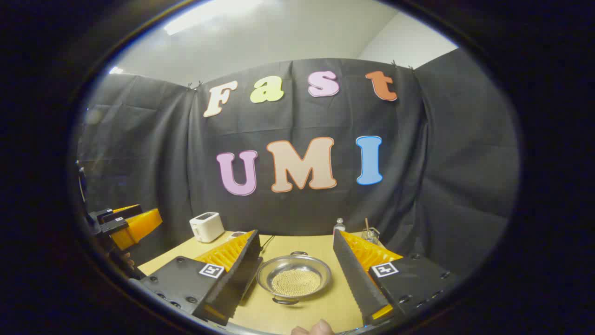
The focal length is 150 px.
(1) Find the depth of the white toaster located at x=206, y=226. Report lengths in inches. Number only.
Solution: 26.0
(2) What's the depth of the shallow metal pot located at x=294, y=277 in this frame? Report lengths in inches. Number only.
Solution: 17.0
(3) Estimate how far from the lens the wooden table located at x=302, y=244 is. Report lengths in inches. Number only.
Solution: 28.9
(4) I want to know how far point x=219, y=108 is from the camera. Report lengths in inches. Number only.
Solution: 32.7
(5) Can you estimate how far the wooden table located at x=302, y=244 is from the shallow metal pot located at x=294, y=277? Report lengths in inches. Number only.
Solution: 12.0
